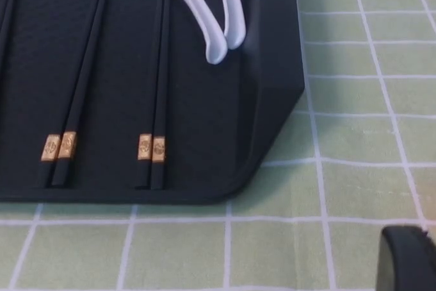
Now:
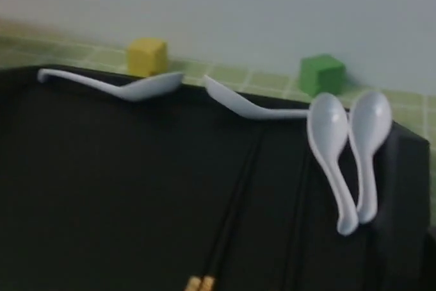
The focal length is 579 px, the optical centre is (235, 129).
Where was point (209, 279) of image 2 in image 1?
[68, 135]
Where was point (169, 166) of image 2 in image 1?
[8, 26]
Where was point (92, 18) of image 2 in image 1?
out of view
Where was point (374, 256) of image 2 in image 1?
[247, 77]
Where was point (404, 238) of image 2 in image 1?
[275, 51]
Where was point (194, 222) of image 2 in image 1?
[44, 80]
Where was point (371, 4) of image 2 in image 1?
out of view
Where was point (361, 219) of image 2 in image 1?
[230, 44]
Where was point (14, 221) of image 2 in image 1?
out of view
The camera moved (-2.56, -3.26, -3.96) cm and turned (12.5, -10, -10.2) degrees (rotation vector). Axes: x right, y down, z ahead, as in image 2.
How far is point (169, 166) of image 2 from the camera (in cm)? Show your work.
Match in image 1: (8, 26)
Lens distortion: small
Corrected for the turn = (8, 26) rotated by (-12.5, 10, 10.2) degrees = (130, 128)
Disparity in x = 130 - 169 = -39 px
Pixels from centre = 130 - 235 = -105 px
Depth = (focal length * move right - pixels from centre * move ahead) / disparity = (579 * (-2.56) - (-105) * (-3.96)) / (-39) = (-1482.24 - 415.8) / (-39) = -1898.04 / (-39) = 48.7 cm
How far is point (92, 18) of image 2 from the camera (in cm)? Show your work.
Match in image 1: out of view, so can't triangulate
Estimated depth ≈ 69.9 cm
